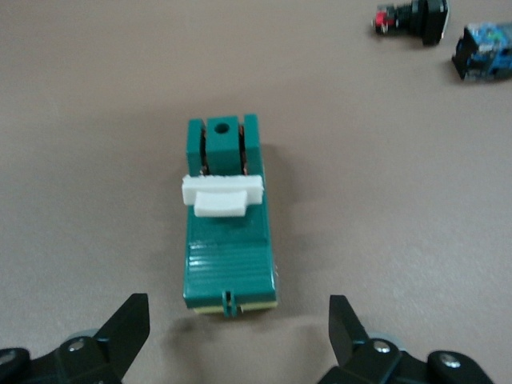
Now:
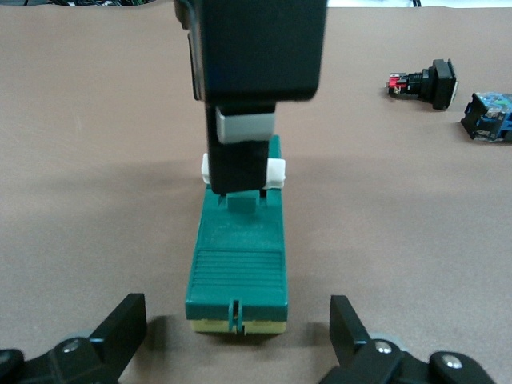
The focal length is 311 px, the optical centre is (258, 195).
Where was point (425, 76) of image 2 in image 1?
[414, 9]
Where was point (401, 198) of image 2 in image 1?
[385, 157]
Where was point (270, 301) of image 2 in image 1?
[259, 288]
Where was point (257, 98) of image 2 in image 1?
moved
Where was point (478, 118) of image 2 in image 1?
[468, 57]
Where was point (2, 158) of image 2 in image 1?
out of view
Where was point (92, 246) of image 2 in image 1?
[93, 241]
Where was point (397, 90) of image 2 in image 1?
[384, 29]
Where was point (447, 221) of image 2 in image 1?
[430, 178]
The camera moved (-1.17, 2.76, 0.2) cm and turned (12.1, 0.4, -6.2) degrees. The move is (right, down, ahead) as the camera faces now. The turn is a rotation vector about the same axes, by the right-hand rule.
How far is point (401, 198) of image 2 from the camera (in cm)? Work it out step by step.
In image 1: (385, 157)
Lens distortion: small
Corrected for the turn = (385, 157) rotated by (-12.1, -0.4, 6.2) degrees = (382, 237)
Disparity in y = 237 - 198 = 39 px
Pixels from centre = 237 - 195 = 42 px
Depth = (focal length · move down - pixels from centre · move ahead) / disparity = (311 · 2.76 - 42 · 0.2) / 39 = (858.36 - 8.4) / 39 = 849.96 / 39 = 21.8 cm
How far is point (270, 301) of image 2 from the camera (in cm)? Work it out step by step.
In image 1: (259, 288)
Lens distortion: small
Corrected for the turn = (259, 288) rotated by (-12.1, -0.4, 6.2) degrees = (242, 365)
Disparity in y = 365 - 301 = 64 px
Pixels from centre = 365 - 195 = 170 px
Depth = (focal length · move down - pixels from centre · move ahead) / disparity = (311 · 2.76 - 170 · 0.2) / 64 = (858.36 - 34) / 64 = 824.36 / 64 = 12.9 cm
